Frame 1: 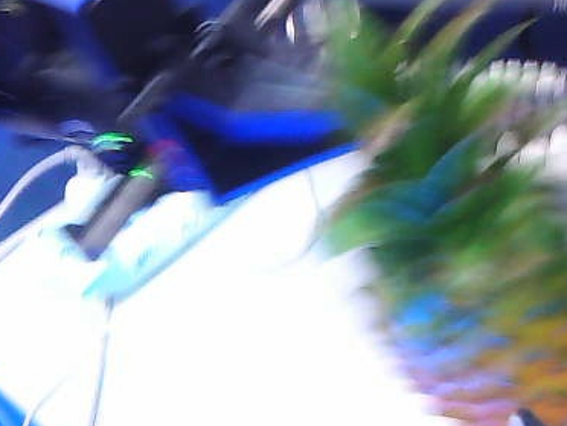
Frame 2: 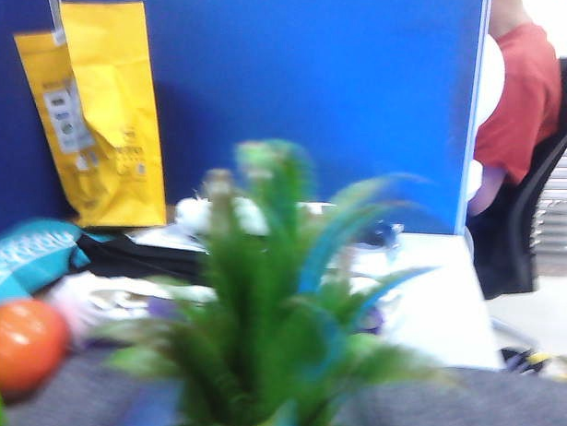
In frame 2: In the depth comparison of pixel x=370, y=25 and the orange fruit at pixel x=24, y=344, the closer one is the orange fruit at pixel x=24, y=344.
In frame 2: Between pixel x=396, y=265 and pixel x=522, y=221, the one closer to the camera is pixel x=396, y=265.
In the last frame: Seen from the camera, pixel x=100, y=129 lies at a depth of 20.2 inches.
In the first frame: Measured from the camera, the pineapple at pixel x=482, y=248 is 9.4 inches away.
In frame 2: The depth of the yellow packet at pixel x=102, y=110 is 20.2 inches.
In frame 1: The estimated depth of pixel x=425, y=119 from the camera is 8.7 inches.
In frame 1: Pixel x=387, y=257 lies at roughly 10.3 inches from the camera.
